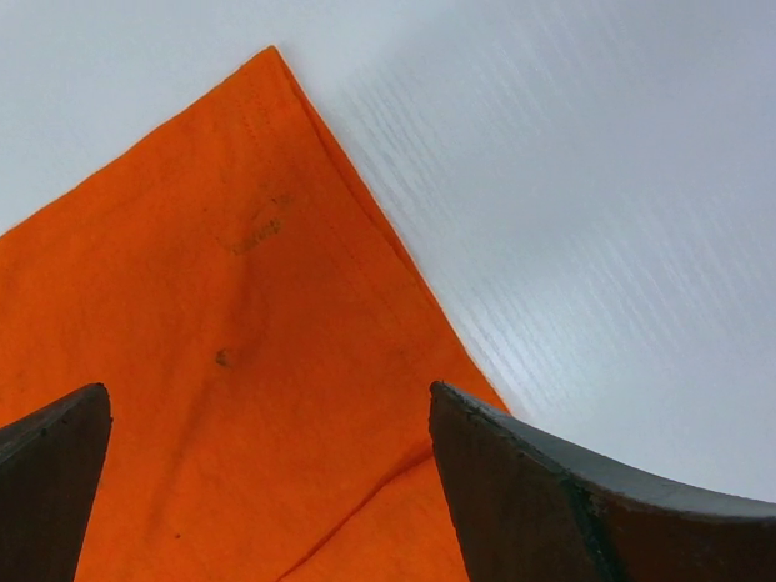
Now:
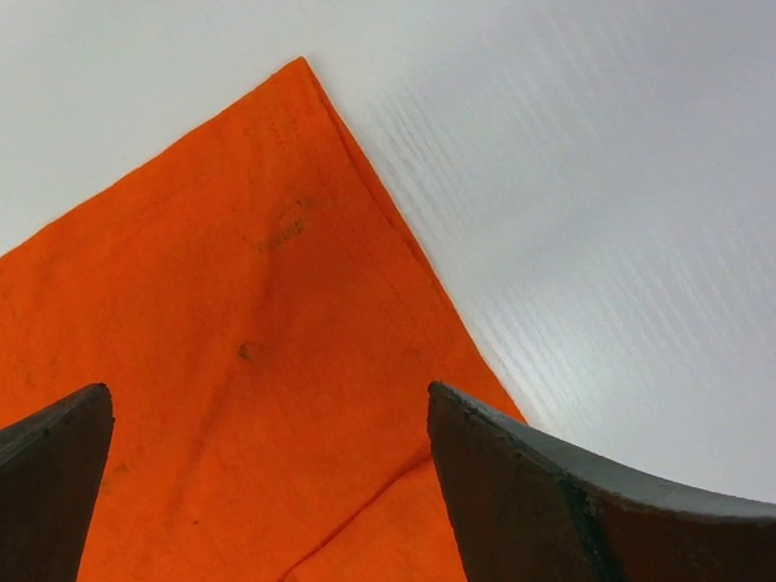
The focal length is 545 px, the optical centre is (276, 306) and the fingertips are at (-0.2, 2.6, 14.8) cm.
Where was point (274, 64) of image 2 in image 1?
[244, 54]
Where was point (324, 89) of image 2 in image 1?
[297, 79]
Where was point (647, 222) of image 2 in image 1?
[635, 211]
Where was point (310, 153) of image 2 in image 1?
[284, 147]
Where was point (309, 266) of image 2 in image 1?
[287, 267]
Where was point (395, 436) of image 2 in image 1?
[382, 441]
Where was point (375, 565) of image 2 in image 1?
[365, 573]
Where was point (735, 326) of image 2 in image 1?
[725, 316]
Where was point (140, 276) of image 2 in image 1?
[110, 282]
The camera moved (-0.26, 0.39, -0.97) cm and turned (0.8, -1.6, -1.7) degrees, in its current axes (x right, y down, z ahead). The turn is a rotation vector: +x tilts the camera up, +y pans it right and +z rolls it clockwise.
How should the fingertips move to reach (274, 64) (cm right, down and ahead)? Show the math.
Match in image 1: (244, 54)
Lens distortion: small
Corrected for the turn = (244, 54) rotated by (-0.8, 1.6, 1.7) degrees = (267, 63)
Disparity in x = 267 − 274 = -7 px, too small to triangulate
Depth ≈ 20.0 cm
Right of the camera = (x − centre x) × depth ÷ focal length = (274 − 276) × 20.0 ÷ 545 = -0.1 cm
Down from the camera = (y − centre y) × depth ÷ focal length = (64 − 306) × 20.0 ÷ 545 = -8.9 cm
From the fingertips = (right, down, depth) − fingertips = (-0.1, -8.9, 20.0) − (-0.2, 2.6, 14.8) = (0.1, -11.5, 5.2) cm
Between the fingers? no
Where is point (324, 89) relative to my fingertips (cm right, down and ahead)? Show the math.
Match in image 1: (297, 79)
Lens distortion: small
Corrected for the turn = (297, 79) rotated by (-0.8, 1.6, 1.7) degrees = (319, 88)
Disparity in x = 319 − 324 = -5 px, too small to triangulate
Depth ≈ 20.0 cm
Right of the camera = (x − centre x) × depth ÷ focal length = (324 − 276) × 20.0 ÷ 545 = 1.8 cm
Down from the camera = (y − centre y) × depth ÷ focal length = (89 − 306) × 20.0 ÷ 545 = -8.0 cm
From the fingertips = (right, down, depth) − fingertips = (1.8, -8.0, 20.0) − (-0.2, 2.6, 14.8) = (2.0, -10.6, 5.2) cm
Between the fingers? no
